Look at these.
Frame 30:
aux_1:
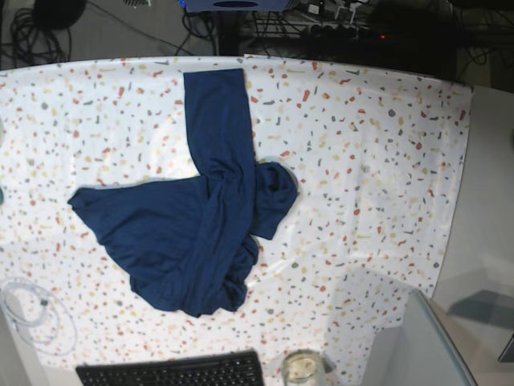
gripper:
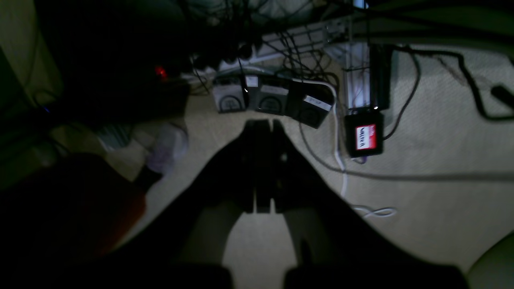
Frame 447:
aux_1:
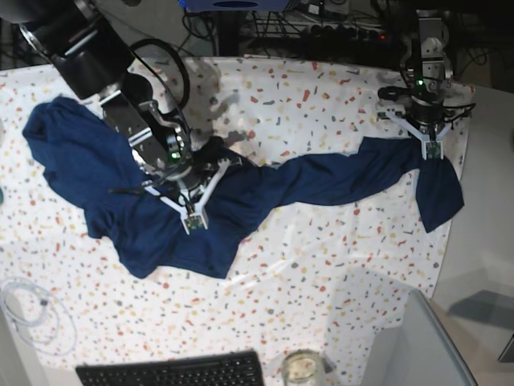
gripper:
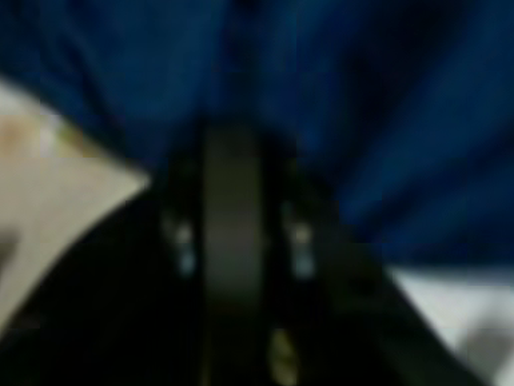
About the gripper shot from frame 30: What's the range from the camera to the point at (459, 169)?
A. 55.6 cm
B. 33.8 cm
A
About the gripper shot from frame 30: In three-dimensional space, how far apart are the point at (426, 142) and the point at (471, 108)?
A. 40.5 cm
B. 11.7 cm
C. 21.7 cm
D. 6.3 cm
B
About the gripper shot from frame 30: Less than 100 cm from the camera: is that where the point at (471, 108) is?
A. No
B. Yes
B
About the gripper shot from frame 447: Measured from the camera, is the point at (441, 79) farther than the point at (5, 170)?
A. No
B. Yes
A
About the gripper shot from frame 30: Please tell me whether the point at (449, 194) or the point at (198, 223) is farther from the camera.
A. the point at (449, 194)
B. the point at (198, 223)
A
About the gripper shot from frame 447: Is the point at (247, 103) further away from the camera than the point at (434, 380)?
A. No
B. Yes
B
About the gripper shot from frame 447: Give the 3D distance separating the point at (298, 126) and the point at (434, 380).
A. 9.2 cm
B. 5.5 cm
B
